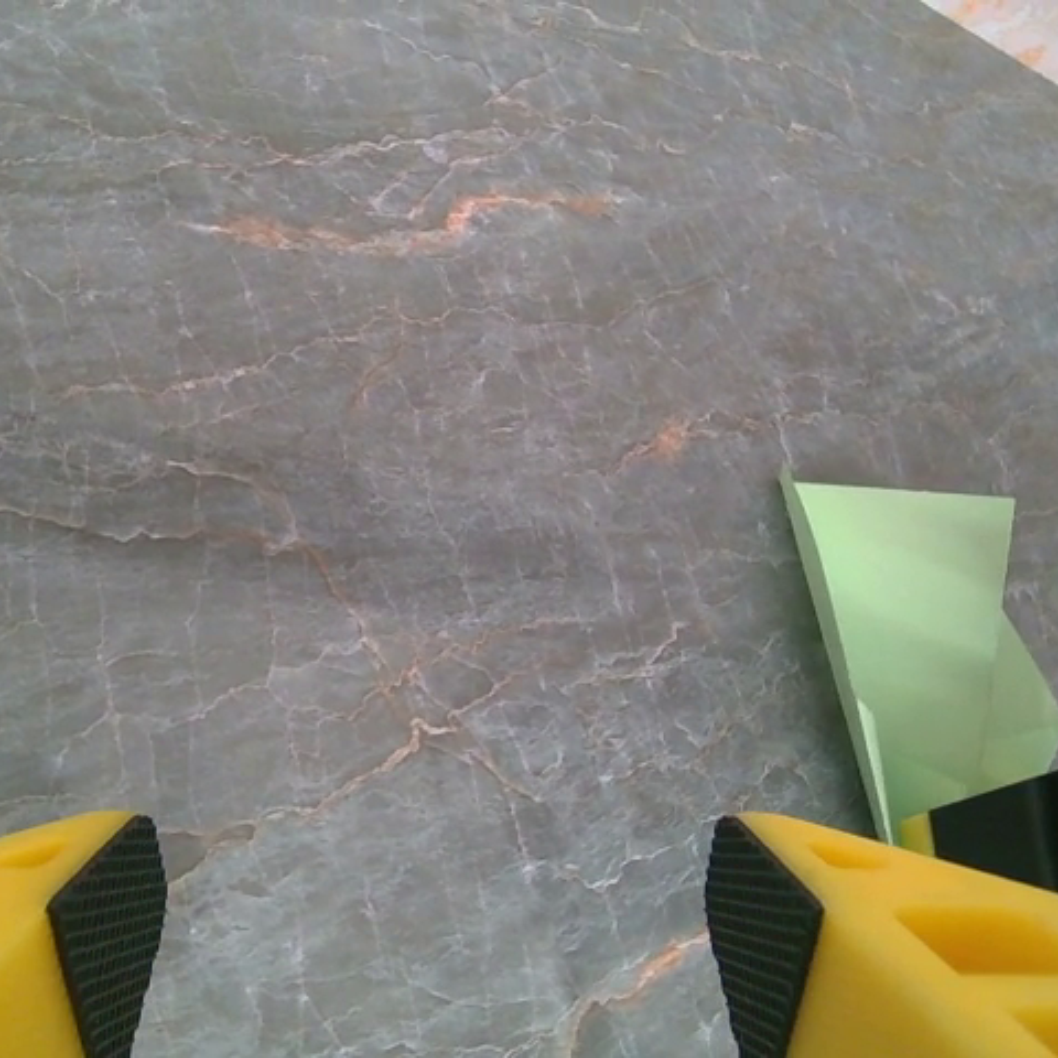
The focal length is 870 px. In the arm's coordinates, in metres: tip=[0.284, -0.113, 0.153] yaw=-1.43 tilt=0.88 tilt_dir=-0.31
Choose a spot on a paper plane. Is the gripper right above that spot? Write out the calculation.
Paper plane: at (920, 640)
Where the gripper would land: (174, 834)
Gap right in the image ≈ 0.269 m
Gap up in the image ≈ 0.066 m
Image right, in the arm's axes = (cos(yaw), sin(yaw)) = (cos(-1.43), sin(-1.43)) = (0.140, -0.990)
Image up, in the arm's axes = (-sin(yaw), cos(yaw)) = (0.990, 0.140)
Move = gap right * image right + gap up * image up = 0.269 * (0.140, -0.990) + 0.066 * (0.990, 0.140) = (0.103, -0.257) m
Target = tip + move = (0.284, -0.113) + (0.103, -0.257) = (0.387, -0.370) m
Distance to move = sqrt(0.103^2 + (-0.257)^2) = 0.277 m
Lined up (within 0.02 m)? 0.277 >= 0.02, so no
